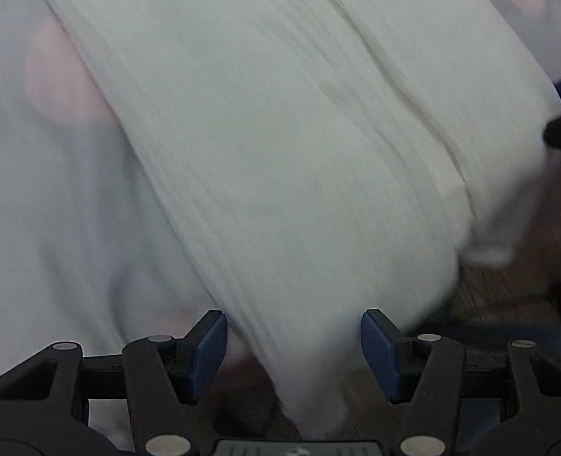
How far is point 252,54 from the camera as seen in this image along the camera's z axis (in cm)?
17.4

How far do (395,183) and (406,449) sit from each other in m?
0.13

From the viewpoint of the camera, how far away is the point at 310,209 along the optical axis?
162 millimetres

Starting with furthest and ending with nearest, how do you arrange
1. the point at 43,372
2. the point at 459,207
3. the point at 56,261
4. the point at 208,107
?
the point at 459,207
the point at 208,107
the point at 56,261
the point at 43,372

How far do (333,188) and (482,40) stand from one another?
13.6 cm

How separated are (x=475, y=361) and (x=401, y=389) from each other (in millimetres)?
19

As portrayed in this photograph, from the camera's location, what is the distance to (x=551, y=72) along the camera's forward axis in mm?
255

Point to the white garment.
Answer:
(248, 73)

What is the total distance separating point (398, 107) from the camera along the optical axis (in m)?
0.19

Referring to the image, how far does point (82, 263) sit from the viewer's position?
0.14 m

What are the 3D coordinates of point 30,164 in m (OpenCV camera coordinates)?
(-0.096, -0.024, 0.145)

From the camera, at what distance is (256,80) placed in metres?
0.17

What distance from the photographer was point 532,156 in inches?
7.96

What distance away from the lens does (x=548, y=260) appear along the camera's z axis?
2.725ft

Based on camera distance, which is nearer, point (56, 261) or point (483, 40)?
point (56, 261)

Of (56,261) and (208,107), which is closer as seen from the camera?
(56,261)

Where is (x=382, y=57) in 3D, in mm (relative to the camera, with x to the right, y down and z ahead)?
(47, -80, 190)

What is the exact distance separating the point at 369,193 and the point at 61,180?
0.394 feet
